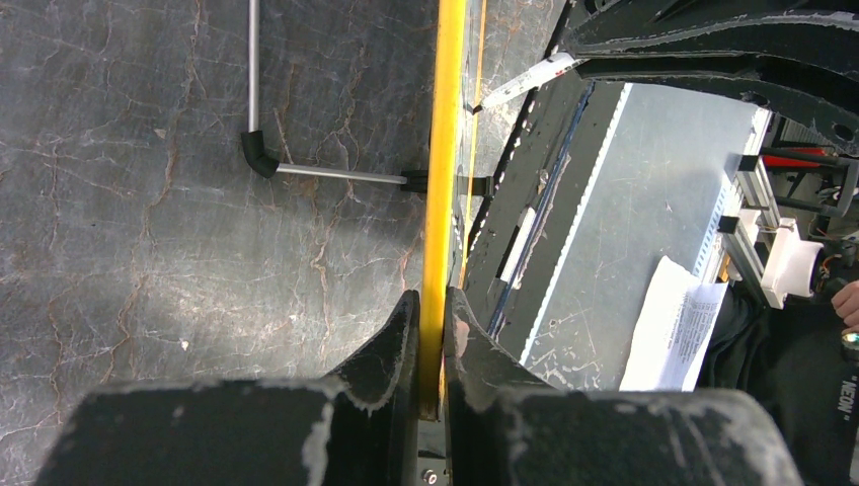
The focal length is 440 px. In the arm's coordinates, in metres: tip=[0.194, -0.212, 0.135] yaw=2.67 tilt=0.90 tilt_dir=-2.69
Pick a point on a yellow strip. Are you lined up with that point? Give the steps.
Yellow strip: pixel (437, 243)
Where the gripper would land, going straight down: (291, 240)
Gap right in the image ≈ -0.024 m, ignoring height (the point only appears right of the landing spot because of the viewpoint)
Gap up in the image ≈ 0.028 m
Image right, in the arm's axes = (cos(yaw), sin(yaw)) = (cos(2.67), sin(2.67)) = (-0.891, 0.454)
Image up, in the arm's axes = (-sin(yaw), cos(yaw)) = (-0.454, -0.891)
Move = gap right * image right + gap up * image up = -0.024 * (-0.891, 0.454) + 0.028 * (-0.454, -0.891) = (0.009, -0.036) m
New position = tip + move = (0.194, -0.212) + (0.009, -0.036) = (0.203, -0.248) m
Length of the move = sqrt(0.009^2 + (-0.036)^2) = 0.037 m
Lined up (within 0.02 m)? 0.037 >= 0.02, so no
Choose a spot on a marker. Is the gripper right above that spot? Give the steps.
Marker: pixel (559, 63)
Where the gripper would land, going straight down: (291, 240)
Gap right in the image ≈ 0.099 m
Gap up in the image ≈ 0.091 m
Image right, in the arm's axes = (cos(yaw), sin(yaw)) = (cos(2.67), sin(2.67)) = (-0.891, 0.454)
Image up, in the arm's axes = (-sin(yaw), cos(yaw)) = (-0.454, -0.891)
Move = gap right * image right + gap up * image up = 0.099 * (-0.891, 0.454) + 0.091 * (-0.454, -0.891) = (-0.130, -0.036) m
New position = tip + move = (0.194, -0.212) + (-0.130, -0.036) = (0.064, -0.248) m
Length of the move = sqrt((-0.130)^2 + (-0.036)^2) = 0.135 m
Lined up (within 0.02 m)? 0.135 >= 0.02, so no
